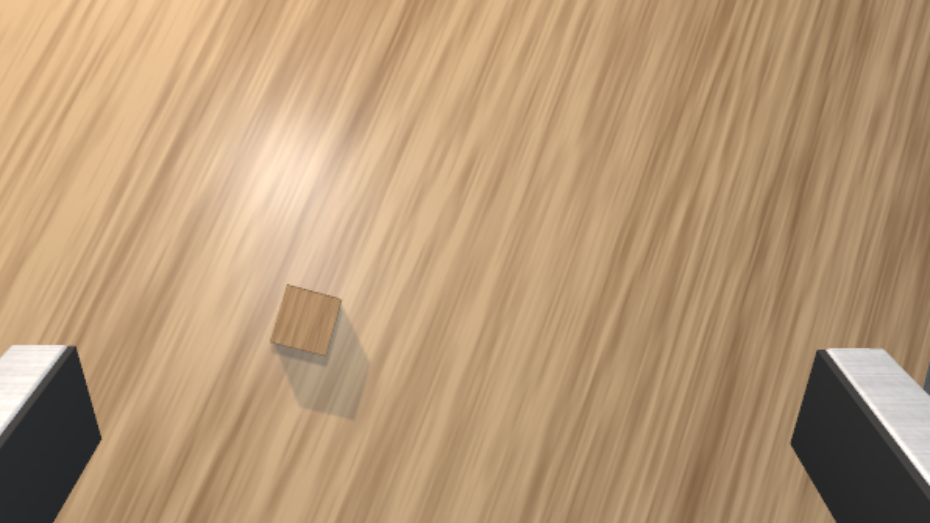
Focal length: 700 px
- depth reading for the block: 36.5 centimeters
- the block sideways distance from gripper: Left 7.0 centimeters
- the point at x=489, y=487 position wrt fingertips: Right 2.9 centimeters, down 26.8 centimeters, forward 21.9 centimeters
- the point at x=468, y=375 lateral displacement from the jaws: Right 1.7 centimeters
- remaining fingertip advance to the point at x=468, y=375: 25.1 centimeters
